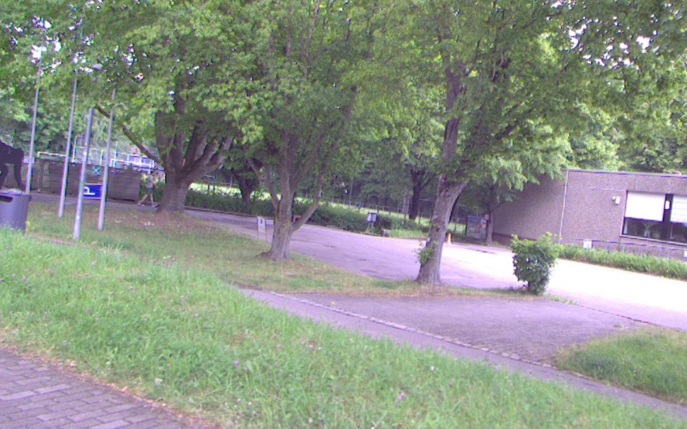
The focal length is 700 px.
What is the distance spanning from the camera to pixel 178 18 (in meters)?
14.1

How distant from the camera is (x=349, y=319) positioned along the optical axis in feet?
38.1

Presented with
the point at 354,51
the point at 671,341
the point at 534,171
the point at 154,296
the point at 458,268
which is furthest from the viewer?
the point at 534,171

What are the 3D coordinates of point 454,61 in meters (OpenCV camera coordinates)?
(2.20, -2.92, 13.67)

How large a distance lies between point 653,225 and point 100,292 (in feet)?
99.4

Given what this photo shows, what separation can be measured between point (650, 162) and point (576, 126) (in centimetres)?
5327

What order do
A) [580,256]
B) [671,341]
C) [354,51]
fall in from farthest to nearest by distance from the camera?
[580,256] > [354,51] > [671,341]

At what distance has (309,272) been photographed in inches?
655

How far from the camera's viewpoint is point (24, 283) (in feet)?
20.9

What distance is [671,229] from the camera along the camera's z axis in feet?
99.3

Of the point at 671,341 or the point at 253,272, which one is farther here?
the point at 253,272

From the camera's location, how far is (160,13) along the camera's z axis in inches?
613

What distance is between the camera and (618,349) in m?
10.7

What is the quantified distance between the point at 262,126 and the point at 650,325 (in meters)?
9.22

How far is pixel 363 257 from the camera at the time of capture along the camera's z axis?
23.1 m

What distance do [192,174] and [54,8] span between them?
951 cm

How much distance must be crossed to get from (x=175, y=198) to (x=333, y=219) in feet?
60.6

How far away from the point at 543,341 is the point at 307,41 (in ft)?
33.1

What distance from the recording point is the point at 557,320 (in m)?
13.4

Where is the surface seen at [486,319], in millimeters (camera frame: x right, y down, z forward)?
(2668, 1894, 12791)

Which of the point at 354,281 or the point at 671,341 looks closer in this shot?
the point at 671,341

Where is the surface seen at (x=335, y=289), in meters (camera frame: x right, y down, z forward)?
(-0.13, 1.44, 14.18)

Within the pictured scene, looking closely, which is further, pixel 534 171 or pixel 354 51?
pixel 534 171
